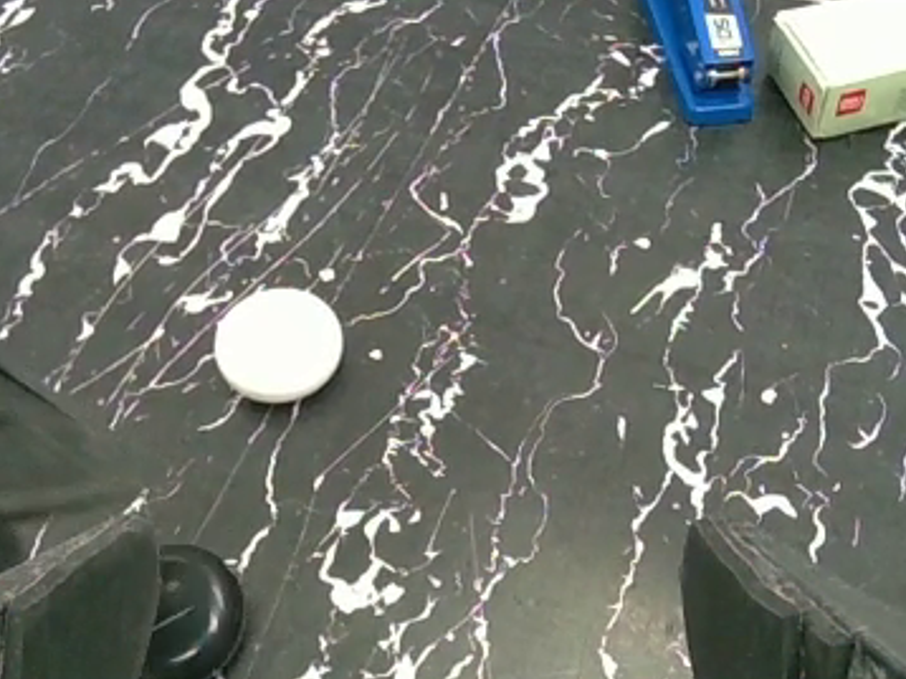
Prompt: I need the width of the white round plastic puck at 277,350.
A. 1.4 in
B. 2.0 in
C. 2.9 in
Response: B. 2.0 in

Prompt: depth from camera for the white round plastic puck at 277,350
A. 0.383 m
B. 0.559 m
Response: A. 0.383 m

